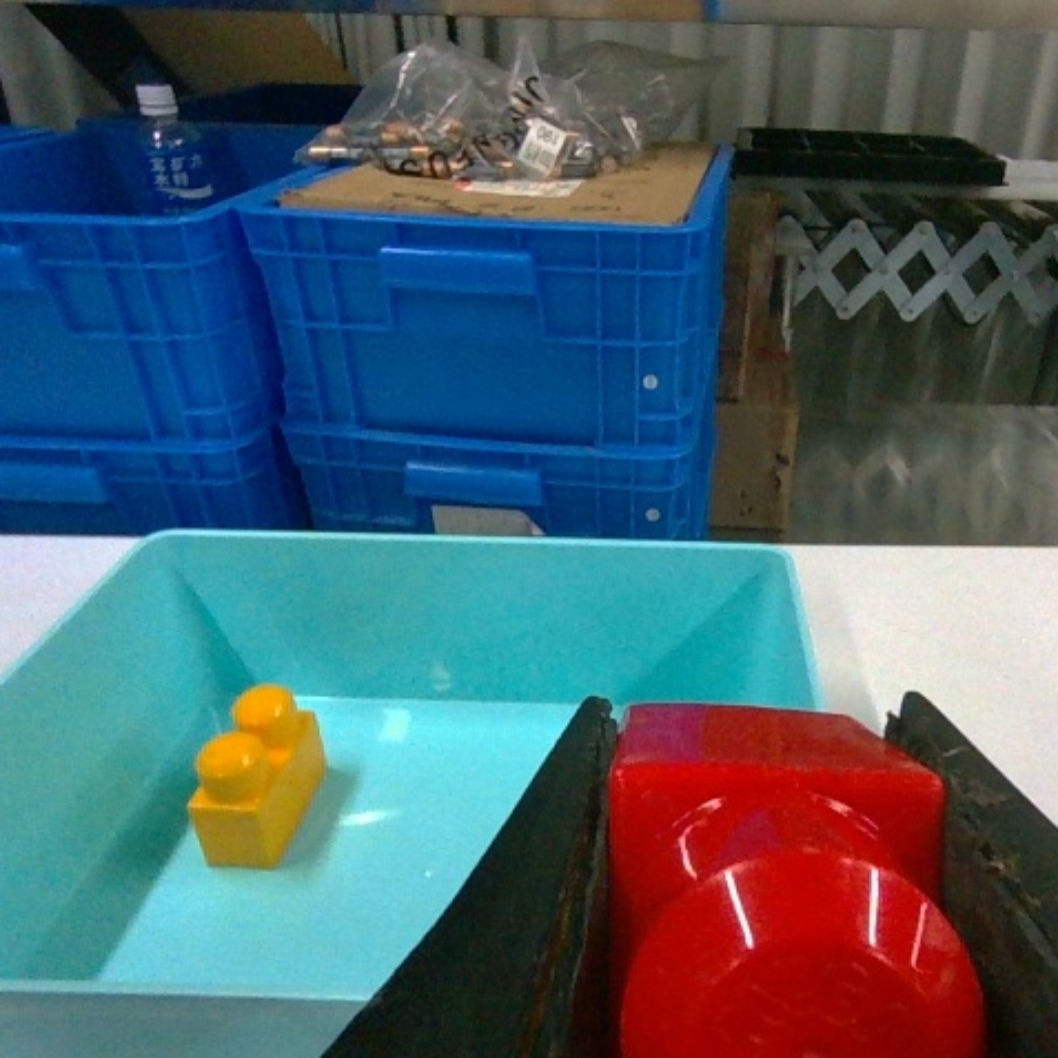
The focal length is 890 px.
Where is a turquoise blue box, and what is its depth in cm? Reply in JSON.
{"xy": [442, 655], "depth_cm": 46.0}
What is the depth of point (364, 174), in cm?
73.0
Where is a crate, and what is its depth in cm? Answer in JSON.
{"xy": [438, 327], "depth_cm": 61.7}
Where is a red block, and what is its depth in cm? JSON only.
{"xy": [784, 932], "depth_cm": 6.4}
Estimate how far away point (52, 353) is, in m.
0.61
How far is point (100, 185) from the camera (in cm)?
91.4
